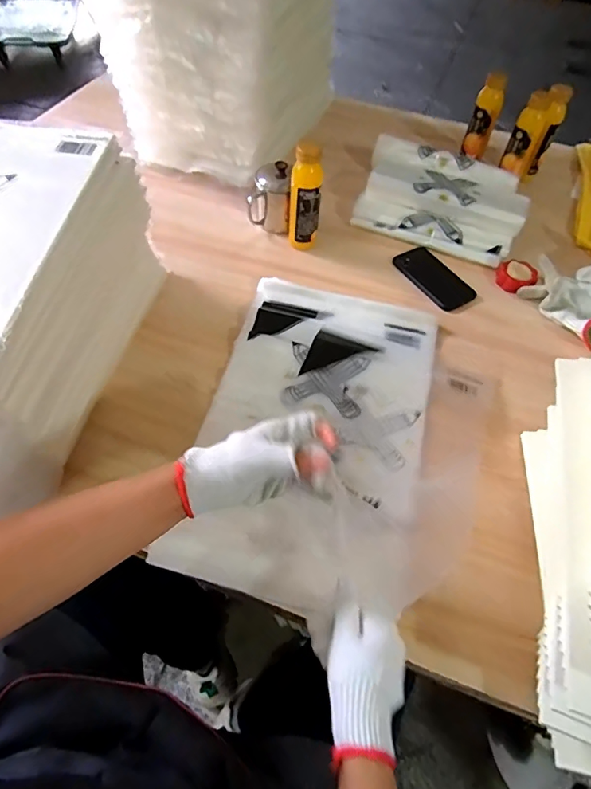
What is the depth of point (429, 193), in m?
0.849
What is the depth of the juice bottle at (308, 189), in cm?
77.9
